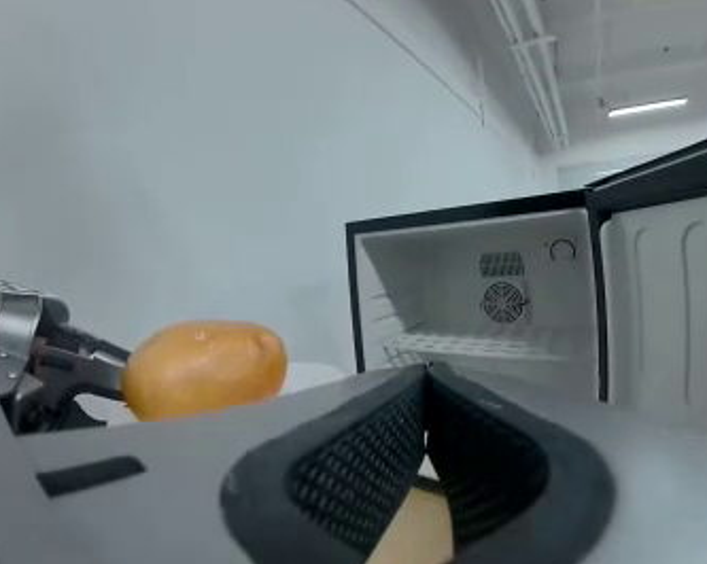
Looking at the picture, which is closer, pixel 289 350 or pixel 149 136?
pixel 149 136

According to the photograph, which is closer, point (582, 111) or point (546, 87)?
point (546, 87)

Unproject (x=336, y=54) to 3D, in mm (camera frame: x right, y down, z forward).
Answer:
(-88, -712, 867)

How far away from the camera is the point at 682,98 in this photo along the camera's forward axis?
2223 millimetres

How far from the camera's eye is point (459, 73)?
64.81 inches

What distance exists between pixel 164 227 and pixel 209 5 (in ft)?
1.648

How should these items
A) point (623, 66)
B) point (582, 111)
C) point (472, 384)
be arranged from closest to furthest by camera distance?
point (472, 384) < point (623, 66) < point (582, 111)

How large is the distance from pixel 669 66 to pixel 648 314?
4.713m

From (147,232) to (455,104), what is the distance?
168.3 centimetres

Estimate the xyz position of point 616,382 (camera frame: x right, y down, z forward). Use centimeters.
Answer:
(23.5, 11.0, 24.0)

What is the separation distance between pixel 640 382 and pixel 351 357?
2.649ft

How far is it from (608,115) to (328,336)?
4734mm

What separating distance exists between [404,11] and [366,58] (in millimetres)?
509

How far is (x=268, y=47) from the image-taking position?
68.8cm

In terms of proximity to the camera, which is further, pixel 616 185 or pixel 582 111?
pixel 582 111

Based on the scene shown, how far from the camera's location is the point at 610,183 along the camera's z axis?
0.213m

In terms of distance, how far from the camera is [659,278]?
0.177 m

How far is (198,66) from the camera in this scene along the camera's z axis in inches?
22.57

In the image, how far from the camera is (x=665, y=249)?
0.165m

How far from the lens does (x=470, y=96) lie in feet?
5.848

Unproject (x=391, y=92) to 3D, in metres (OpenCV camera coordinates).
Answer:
(0.124, -0.738, 1.106)

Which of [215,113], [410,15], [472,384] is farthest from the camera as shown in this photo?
[410,15]

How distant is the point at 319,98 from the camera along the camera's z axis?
836mm
